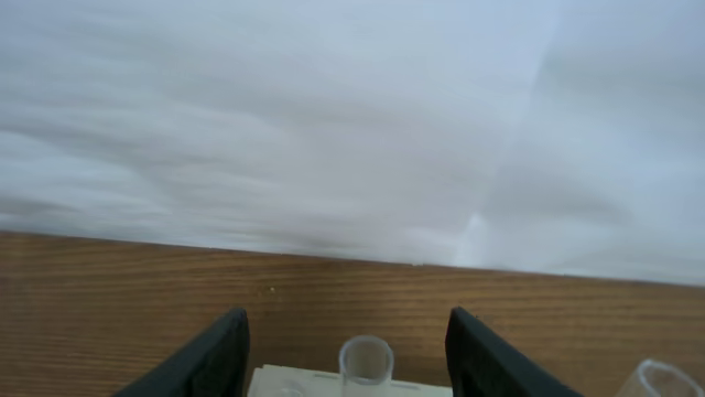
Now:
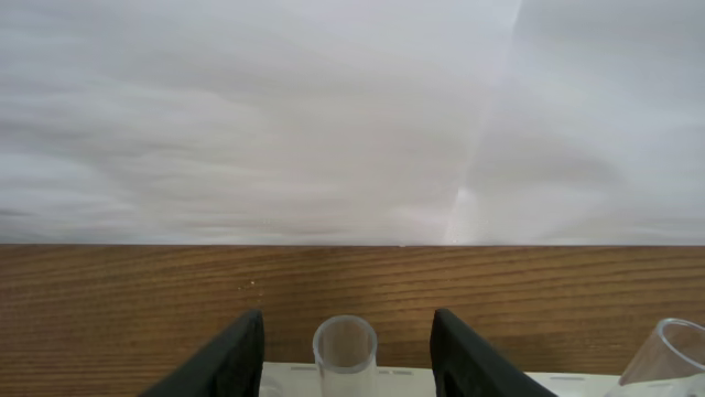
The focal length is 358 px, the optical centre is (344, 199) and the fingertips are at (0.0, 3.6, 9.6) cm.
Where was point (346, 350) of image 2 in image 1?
[367, 365]
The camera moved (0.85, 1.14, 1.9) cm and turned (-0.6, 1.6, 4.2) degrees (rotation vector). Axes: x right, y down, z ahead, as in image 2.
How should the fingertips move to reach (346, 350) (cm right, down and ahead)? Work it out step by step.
Same point in image 1: (367, 365)
Lens distortion: small
Corrected for the turn = (367, 365) rotated by (0.6, -1.6, -4.2) degrees = (369, 358)
Parallax in x = 369 − 346 = 23 px
Pixels from centre = 369 − 344 = 25 px
Depth = (focal length × move right − pixels from centre × move ahead) / parallax = (358 × 0.85 − 25 × 1.9) / 23 = (304.3 − 47.5) / 23 = 256.8 / 23 = 11.2 cm
Right of the camera = (x − centre x) × depth / focal length = (346 − 344) × 11.2 / 358 = 0.1 cm
Down from the camera = (y − centre y) × depth / focal length = (350 − 199) × 11.2 / 358 = 4.7 cm
Offset = (right, down, depth) − fingertips = (0.1, 4.7, 11.2) − (0.0, 3.6, 9.6) = (0.1, 1.1, 1.6) cm
Between the fingers? maybe
